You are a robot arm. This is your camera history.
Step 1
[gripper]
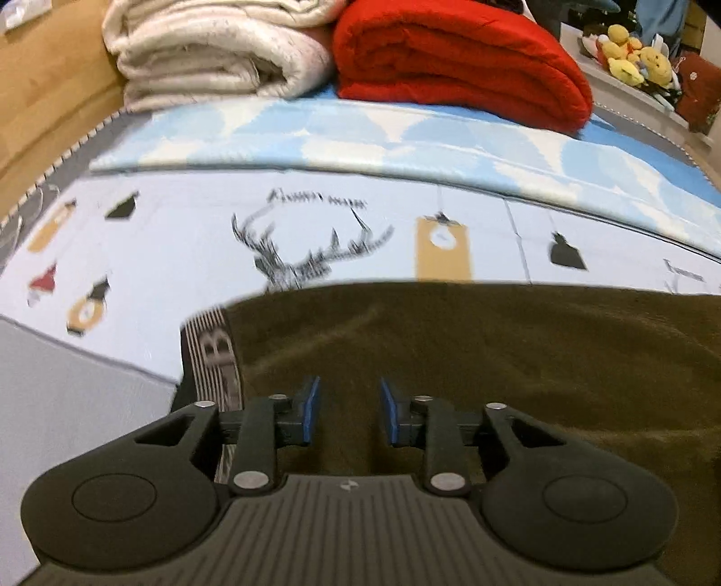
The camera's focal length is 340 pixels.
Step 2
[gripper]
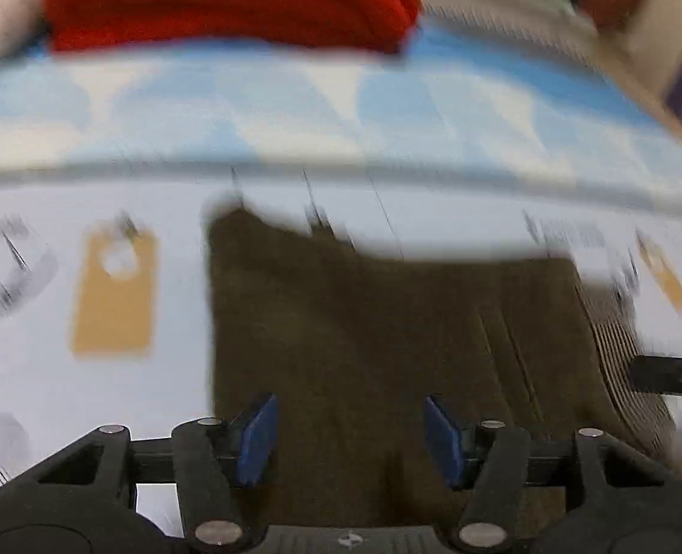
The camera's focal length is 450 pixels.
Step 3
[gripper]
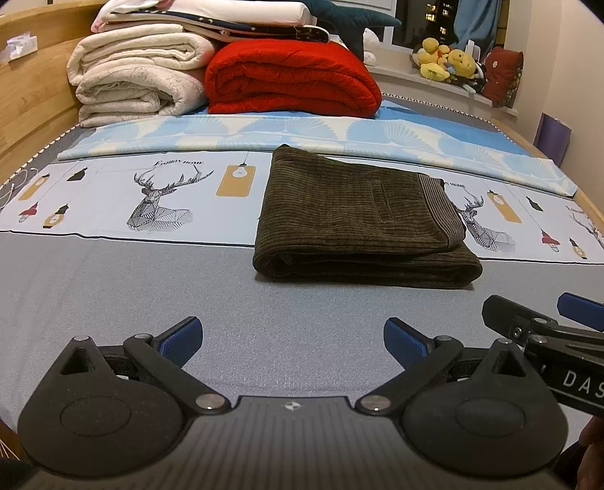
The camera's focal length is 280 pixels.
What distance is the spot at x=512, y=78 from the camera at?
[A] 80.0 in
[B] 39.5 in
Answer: B
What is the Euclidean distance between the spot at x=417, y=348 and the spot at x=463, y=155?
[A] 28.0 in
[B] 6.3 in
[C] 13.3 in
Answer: A
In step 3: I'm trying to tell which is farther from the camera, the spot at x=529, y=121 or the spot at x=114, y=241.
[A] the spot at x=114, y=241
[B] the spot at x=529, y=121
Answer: B
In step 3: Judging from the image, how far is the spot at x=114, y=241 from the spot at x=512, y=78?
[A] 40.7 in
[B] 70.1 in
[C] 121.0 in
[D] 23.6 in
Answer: B
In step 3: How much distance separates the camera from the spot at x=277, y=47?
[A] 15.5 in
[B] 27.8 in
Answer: B
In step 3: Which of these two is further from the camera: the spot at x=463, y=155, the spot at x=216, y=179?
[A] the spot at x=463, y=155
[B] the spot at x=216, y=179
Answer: A
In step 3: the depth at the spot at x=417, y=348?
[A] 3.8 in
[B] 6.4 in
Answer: A
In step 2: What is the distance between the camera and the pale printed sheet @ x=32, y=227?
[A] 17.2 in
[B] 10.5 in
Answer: B
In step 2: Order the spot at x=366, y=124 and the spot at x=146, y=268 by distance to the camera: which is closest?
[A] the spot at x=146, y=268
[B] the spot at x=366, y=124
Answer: A
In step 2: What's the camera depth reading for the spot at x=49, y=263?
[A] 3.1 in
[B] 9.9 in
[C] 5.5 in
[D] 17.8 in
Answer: B
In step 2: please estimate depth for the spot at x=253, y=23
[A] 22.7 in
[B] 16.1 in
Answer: A
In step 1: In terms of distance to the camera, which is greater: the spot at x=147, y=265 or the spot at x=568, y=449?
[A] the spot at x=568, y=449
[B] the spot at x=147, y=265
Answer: B
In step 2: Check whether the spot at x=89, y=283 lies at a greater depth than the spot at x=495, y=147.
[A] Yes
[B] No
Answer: B
